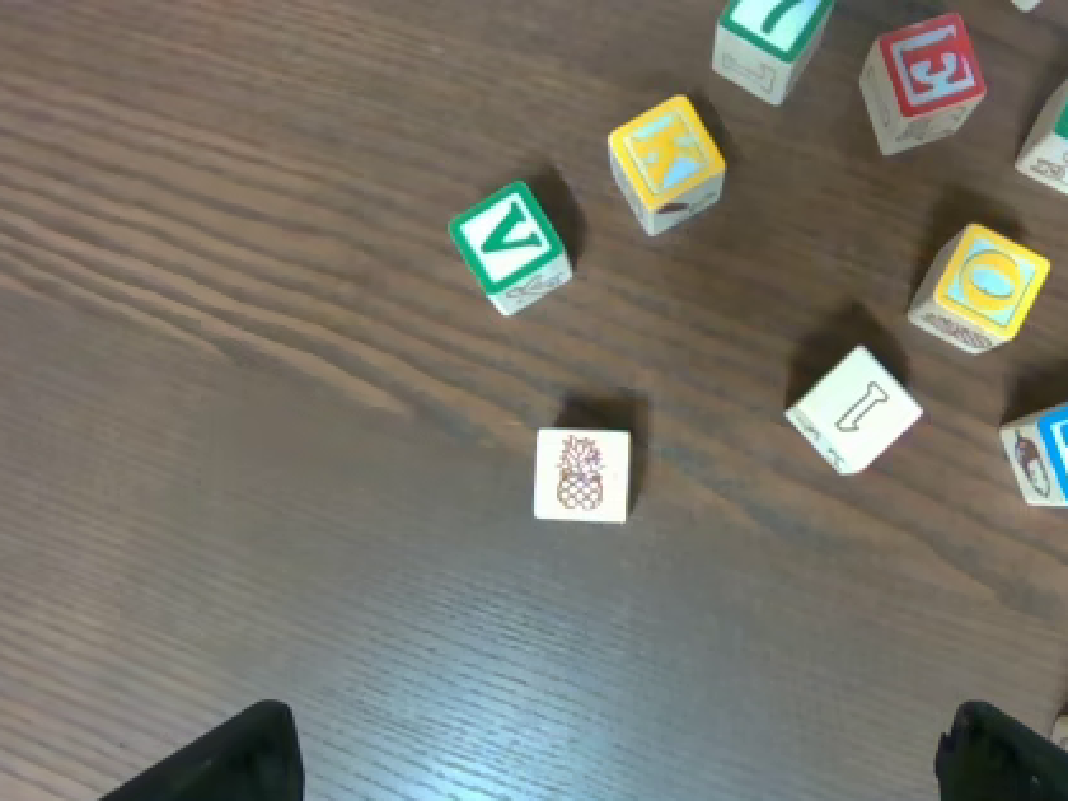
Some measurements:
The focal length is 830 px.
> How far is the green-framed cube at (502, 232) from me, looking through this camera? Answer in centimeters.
It's about 27.5 cm away.
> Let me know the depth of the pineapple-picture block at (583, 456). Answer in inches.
Maybe 10.6 in.
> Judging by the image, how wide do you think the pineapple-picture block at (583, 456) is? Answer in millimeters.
31 mm
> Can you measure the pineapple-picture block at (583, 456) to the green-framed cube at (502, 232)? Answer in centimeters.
Just about 8.0 cm.
